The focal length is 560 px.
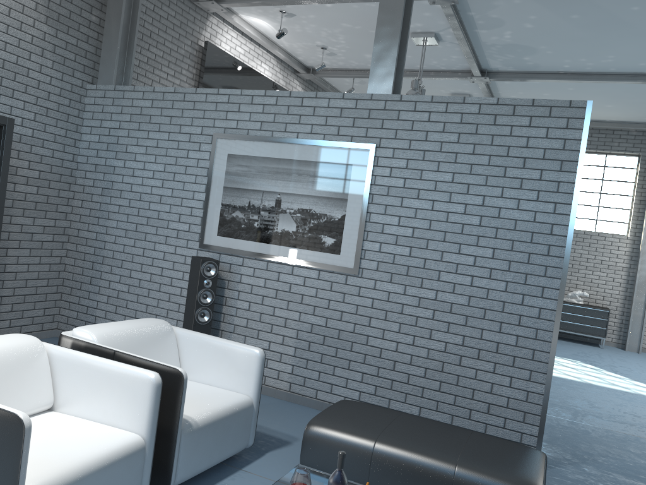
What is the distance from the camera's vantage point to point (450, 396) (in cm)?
402

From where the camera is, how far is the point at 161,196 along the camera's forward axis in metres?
5.08

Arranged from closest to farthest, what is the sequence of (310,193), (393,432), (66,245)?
(393,432)
(310,193)
(66,245)

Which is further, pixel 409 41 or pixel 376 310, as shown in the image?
pixel 409 41

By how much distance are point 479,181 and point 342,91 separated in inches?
275

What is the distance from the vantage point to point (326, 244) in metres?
4.41

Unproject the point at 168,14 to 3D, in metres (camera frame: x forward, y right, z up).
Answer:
(6.38, -1.76, 2.60)

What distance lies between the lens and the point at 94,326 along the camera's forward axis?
3.14m

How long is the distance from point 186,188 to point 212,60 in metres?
2.70

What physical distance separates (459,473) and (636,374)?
6110 mm

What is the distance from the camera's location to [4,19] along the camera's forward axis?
4628 millimetres

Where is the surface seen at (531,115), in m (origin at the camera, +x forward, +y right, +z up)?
(3.86, 1.44, 0.87)

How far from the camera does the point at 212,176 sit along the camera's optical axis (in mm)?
4851

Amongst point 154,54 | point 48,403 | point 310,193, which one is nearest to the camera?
point 48,403

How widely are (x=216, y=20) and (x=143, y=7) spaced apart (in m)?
1.34

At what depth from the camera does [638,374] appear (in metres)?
7.77

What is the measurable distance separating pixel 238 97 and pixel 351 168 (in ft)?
4.07

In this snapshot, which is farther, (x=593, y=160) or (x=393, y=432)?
(x=593, y=160)

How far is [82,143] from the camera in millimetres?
5480

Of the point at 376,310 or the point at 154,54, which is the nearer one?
the point at 376,310

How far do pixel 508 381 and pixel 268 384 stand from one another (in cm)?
189

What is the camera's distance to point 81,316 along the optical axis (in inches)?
213

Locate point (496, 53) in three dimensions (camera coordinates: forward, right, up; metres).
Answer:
(7.36, 2.29, 2.49)
